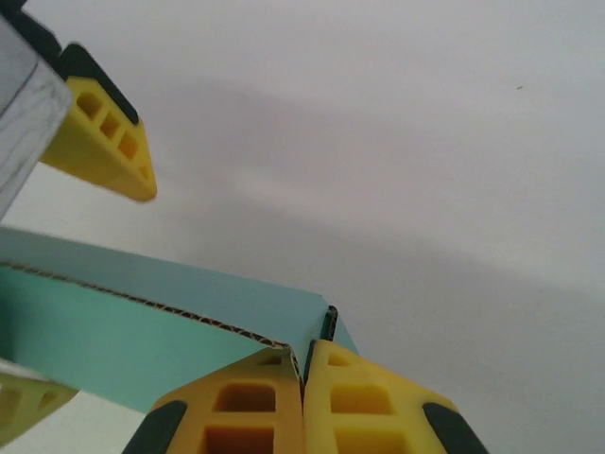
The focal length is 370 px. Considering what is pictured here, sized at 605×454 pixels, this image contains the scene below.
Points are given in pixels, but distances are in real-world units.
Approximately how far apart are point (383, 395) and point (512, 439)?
13.8 cm

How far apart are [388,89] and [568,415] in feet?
0.75

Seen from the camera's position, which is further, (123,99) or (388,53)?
(388,53)

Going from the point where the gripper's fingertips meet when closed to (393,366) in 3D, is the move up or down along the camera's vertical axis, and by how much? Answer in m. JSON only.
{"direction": "down", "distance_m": 0.036}

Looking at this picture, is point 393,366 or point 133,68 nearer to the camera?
point 393,366

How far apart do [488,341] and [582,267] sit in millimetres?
65

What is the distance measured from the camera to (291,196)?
0.25 meters

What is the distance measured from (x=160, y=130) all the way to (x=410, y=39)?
0.727ft

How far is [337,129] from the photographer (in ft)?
0.89

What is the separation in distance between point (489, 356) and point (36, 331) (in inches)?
7.63

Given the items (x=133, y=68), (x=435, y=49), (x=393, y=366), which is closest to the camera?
(x=393, y=366)

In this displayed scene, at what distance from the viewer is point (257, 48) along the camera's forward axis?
0.34m

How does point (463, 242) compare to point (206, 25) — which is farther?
point (206, 25)

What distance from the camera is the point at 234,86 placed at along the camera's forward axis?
1.042ft

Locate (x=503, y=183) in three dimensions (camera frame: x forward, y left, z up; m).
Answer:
(0.223, -0.121, 0.026)

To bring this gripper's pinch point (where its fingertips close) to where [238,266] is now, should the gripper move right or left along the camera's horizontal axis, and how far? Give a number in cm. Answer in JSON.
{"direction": "left", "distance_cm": 4.3}

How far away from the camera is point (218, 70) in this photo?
33.3 centimetres

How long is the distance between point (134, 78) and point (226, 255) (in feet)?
0.76

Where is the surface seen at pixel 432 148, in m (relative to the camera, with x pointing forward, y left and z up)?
(0.246, -0.085, 0.052)

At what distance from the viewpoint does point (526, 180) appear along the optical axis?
0.22 metres

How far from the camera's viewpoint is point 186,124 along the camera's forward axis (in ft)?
1.01

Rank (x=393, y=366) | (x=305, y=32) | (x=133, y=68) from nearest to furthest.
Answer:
(x=393, y=366) → (x=305, y=32) → (x=133, y=68)

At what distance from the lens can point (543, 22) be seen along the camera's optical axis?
278mm

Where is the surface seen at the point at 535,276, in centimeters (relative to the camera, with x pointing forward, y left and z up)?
(19.4, -12.2, -2.7)

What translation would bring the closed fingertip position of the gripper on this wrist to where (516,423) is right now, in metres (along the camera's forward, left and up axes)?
(0.072, -0.095, -0.054)

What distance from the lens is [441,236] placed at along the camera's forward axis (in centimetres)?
21.5

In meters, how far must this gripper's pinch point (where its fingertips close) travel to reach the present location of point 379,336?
0.11
